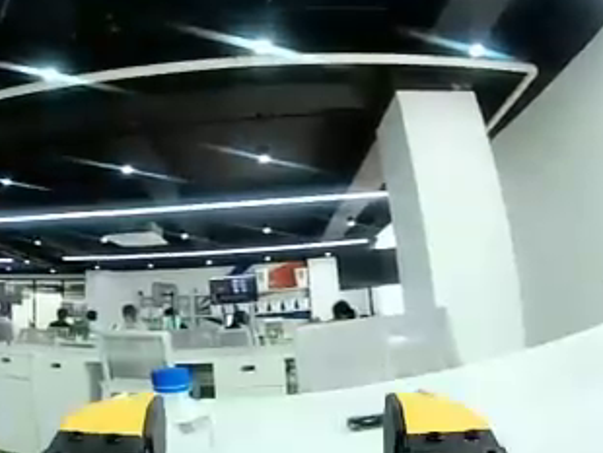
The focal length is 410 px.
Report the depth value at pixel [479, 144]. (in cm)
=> 297.7 centimetres.
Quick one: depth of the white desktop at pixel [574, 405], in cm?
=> 42.3 centimetres.
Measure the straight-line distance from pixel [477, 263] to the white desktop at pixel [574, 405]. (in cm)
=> 243.8 centimetres.
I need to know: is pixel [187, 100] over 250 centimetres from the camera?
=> Yes.
